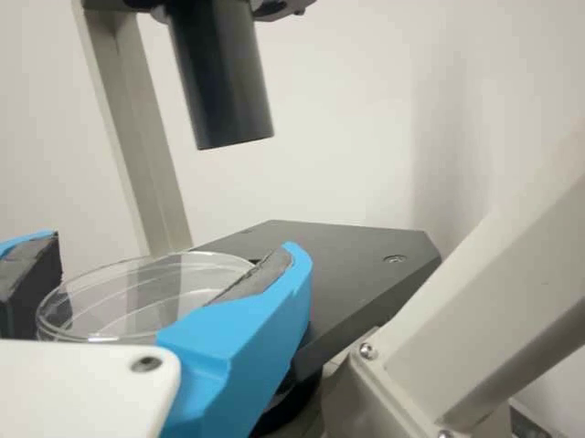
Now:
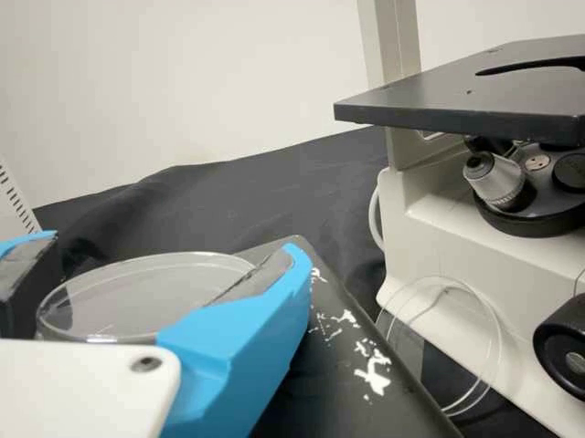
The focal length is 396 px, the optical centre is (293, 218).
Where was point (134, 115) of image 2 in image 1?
out of view
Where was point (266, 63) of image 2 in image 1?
[76, 173]
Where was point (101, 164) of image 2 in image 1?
out of view
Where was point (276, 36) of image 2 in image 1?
[85, 148]
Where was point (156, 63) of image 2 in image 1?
out of view
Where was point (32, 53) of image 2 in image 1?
out of view
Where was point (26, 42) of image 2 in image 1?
out of view
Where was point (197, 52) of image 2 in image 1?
out of view
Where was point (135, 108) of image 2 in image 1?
out of view
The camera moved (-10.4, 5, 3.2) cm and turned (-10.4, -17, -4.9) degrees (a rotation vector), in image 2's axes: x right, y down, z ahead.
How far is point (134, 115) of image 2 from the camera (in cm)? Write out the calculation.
Same point in image 1: out of view, so can't triangulate
Depth by eye ~ 83.4 cm
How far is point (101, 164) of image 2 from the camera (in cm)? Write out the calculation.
Same point in image 1: out of view, so can't triangulate
Depth by eye ~ 89.1 cm
